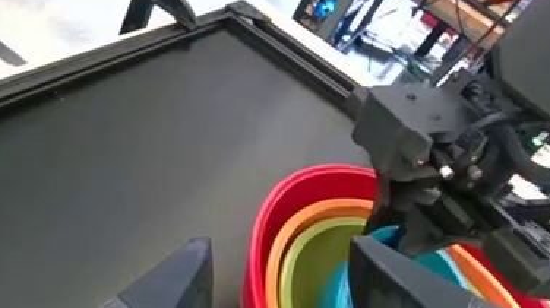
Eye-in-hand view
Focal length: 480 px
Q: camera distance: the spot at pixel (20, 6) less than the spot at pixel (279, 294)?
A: no
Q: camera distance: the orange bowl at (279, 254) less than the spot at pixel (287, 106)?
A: yes
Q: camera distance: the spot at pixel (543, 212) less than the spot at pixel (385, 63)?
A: yes
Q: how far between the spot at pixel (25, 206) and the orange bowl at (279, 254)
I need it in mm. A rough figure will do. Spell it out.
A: two hundred three millimetres
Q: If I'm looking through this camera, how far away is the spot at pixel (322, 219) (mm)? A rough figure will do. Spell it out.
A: three hundred fifty-nine millimetres
